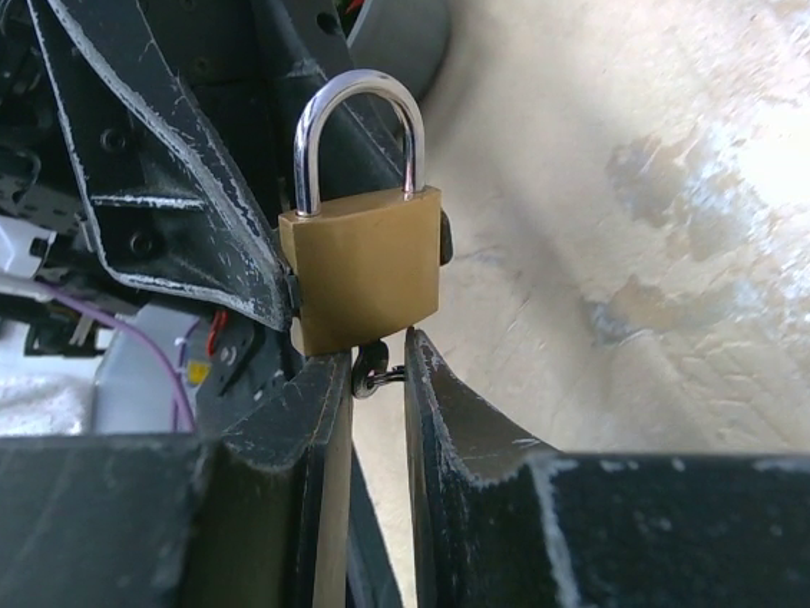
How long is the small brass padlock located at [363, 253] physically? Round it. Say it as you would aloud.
six centimetres

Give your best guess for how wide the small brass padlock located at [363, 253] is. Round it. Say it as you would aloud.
four centimetres

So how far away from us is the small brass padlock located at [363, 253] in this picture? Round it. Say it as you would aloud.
twelve centimetres

